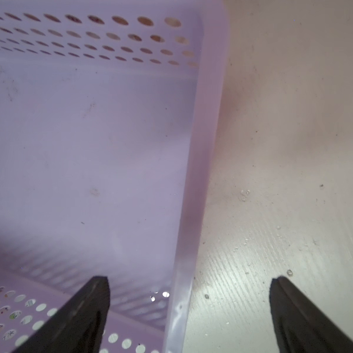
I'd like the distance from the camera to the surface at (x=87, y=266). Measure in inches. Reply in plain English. The surface at (x=87, y=266) sits 9.0 inches from the camera.
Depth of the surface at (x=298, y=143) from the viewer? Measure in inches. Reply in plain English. In camera coordinates, the surface at (x=298, y=143) has a depth of 5.9 inches.
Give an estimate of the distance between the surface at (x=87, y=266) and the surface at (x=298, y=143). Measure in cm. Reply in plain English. Going straight from the surface at (x=87, y=266) to the surface at (x=298, y=143) covers 24.0 centimeters.
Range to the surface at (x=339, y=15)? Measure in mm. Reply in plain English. The surface at (x=339, y=15) lies at roughly 132 millimeters from the camera.
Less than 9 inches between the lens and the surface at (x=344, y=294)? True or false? True.
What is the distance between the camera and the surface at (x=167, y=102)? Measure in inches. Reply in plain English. Measured from the camera, the surface at (x=167, y=102) is 6.9 inches away.
